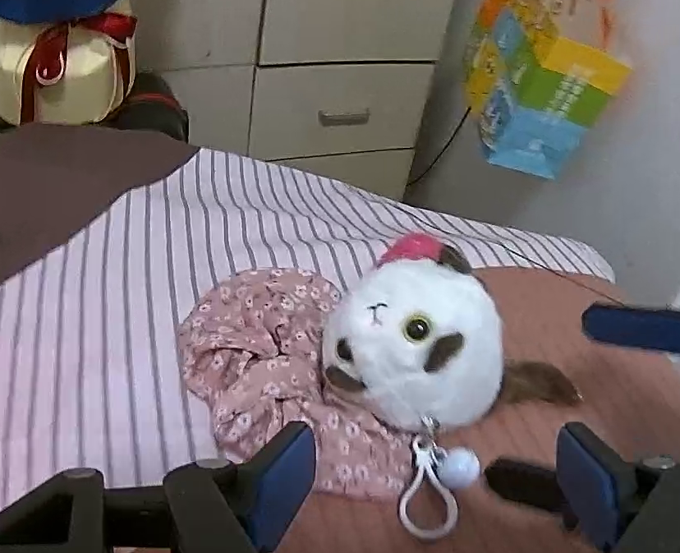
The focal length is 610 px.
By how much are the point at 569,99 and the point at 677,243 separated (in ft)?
0.683

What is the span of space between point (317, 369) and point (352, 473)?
5.0cm

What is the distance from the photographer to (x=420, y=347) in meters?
0.235

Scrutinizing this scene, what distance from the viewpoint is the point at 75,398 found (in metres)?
0.260

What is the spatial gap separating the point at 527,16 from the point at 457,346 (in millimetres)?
581

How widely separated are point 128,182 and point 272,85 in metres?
0.634

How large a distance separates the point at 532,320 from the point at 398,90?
82.1cm

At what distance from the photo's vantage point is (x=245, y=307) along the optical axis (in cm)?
27.8

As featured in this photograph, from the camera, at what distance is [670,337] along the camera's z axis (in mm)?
206

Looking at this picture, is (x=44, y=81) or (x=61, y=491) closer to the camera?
(x=61, y=491)

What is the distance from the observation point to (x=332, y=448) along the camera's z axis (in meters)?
0.245

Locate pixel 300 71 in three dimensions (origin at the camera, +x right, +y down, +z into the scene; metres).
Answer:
(-0.073, -0.342, 0.988)

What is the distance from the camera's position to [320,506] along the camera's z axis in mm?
243

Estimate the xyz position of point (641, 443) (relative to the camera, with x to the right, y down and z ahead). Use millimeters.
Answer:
(160, 90, 292)

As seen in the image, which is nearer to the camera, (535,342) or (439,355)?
(439,355)

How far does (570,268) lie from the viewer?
410 millimetres

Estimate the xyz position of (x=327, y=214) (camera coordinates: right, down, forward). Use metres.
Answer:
(-0.009, -0.045, 0.438)

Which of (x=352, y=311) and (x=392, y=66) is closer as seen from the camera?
(x=352, y=311)

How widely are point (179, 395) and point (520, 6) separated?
2.111 ft

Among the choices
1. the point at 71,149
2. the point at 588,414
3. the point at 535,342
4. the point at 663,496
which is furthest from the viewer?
the point at 71,149

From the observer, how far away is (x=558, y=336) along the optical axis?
348 mm

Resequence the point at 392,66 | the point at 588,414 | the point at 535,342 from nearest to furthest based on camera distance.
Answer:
the point at 588,414
the point at 535,342
the point at 392,66

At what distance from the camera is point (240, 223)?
38.0 cm
